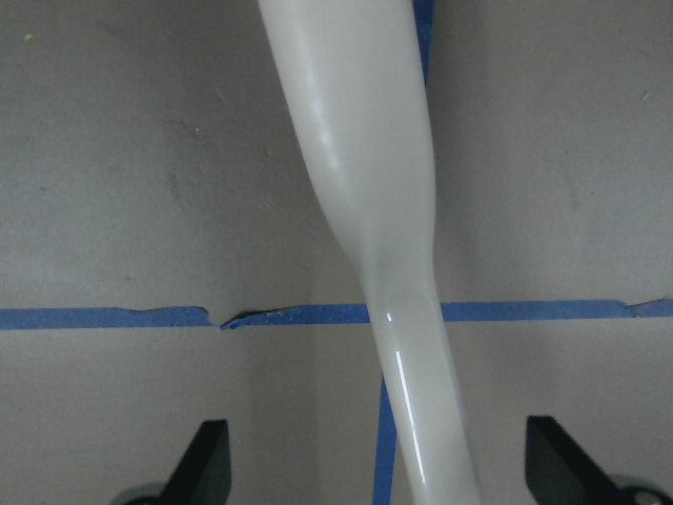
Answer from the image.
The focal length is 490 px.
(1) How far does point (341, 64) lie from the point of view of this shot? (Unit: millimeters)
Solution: It's roughly 130 millimeters from the lens.
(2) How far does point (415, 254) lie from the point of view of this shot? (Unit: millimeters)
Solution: It's roughly 146 millimeters from the lens.
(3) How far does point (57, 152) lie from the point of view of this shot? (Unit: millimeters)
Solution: It's roughly 183 millimeters from the lens.
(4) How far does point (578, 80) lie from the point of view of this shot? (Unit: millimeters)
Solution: It's roughly 185 millimeters from the lens.
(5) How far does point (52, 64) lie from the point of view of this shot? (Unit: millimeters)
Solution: It's roughly 171 millimeters from the lens.
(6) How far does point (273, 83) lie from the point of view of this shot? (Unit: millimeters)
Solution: It's roughly 178 millimeters from the lens.
